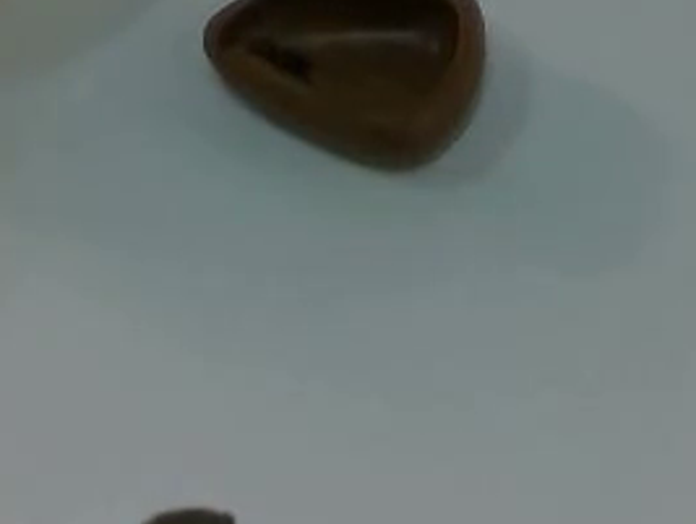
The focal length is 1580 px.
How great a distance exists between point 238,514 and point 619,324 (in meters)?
0.127

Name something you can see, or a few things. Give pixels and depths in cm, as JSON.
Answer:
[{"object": "cup", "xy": [361, 113], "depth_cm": 50.3}]

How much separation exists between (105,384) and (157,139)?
0.098 meters

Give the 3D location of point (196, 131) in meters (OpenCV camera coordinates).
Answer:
(-0.051, -0.044, 0.529)

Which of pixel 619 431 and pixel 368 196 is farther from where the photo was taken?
pixel 368 196

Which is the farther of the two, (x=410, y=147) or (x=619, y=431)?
(x=410, y=147)

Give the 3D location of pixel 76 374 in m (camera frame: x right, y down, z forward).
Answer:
(-0.080, 0.033, 0.469)

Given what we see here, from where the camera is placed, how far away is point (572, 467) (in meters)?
0.446

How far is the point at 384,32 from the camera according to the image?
1.768 ft

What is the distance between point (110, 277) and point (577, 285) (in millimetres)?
143

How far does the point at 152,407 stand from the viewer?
461 mm

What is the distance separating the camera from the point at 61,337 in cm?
47.8

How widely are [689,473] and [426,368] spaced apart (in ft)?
0.259

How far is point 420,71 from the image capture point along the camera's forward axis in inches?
20.81

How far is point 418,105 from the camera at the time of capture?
0.507 meters

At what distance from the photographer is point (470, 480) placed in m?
0.444

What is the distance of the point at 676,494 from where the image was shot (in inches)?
17.35
